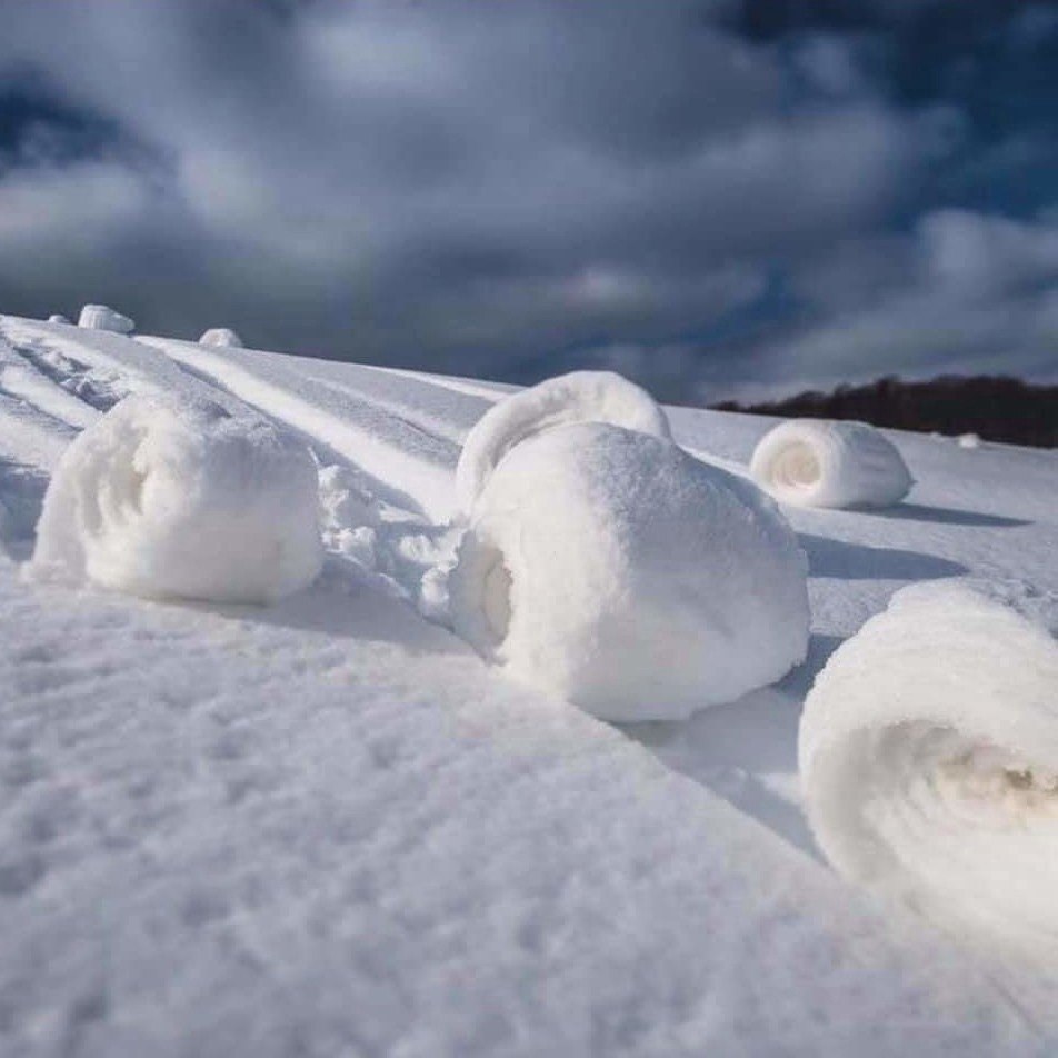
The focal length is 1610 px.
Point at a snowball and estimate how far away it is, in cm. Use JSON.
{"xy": [628, 577], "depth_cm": 197.6}
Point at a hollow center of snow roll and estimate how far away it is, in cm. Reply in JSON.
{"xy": [497, 596], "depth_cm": 213.6}
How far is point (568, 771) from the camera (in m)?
1.830
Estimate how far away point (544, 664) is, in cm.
199.9
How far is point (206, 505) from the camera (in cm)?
204.3
